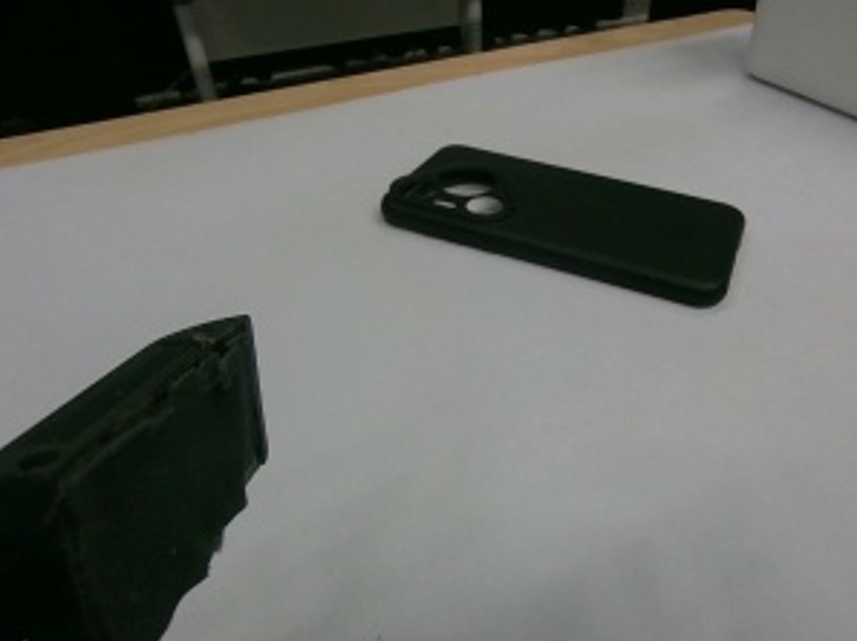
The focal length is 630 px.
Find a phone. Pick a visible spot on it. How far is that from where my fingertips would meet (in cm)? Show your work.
Where the fingertips would meet: pixel (564, 362), depth ≈ 11.4 cm
Phone: pixel (639, 238), depth ≈ 28.1 cm
Ahead = object depth − fingertip depth = 28.1 − 11.4 = 16.7 cm
Right of the fingertips ≈ 4.8 cm
Down from the fingertips ≈ -4.5 cm
Straight-line distance = √(ahead² + right² + down²) = √(16.7² + 4.8² + (-4.5)²) = 17.9 cm
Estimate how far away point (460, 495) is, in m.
0.188
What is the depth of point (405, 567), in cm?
17.0
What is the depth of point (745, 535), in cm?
18.1
